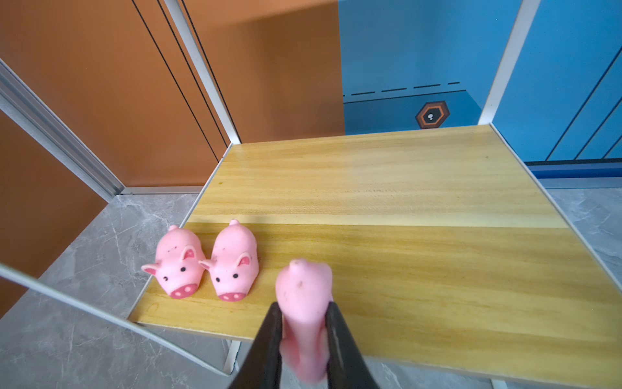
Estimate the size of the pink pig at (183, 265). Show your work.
True span ~ 3.9 cm
Edge pixels: (156, 247), (201, 278)
Span in pixels = sqrt((201 - 156)**2 + (278 - 247)**2) = 55 px
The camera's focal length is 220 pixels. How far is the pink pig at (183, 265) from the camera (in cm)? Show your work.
Depth = focal length * true span / span in pixels = 220 * 3.9 / 55 = 15.6 cm
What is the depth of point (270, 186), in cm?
21.7
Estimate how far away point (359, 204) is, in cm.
18.2
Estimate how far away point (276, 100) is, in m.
0.363
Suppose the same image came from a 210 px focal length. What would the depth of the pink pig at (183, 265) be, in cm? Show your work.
Depth = focal length * true span / span in pixels = 210 * 3.9 / 55 = 14.9 cm
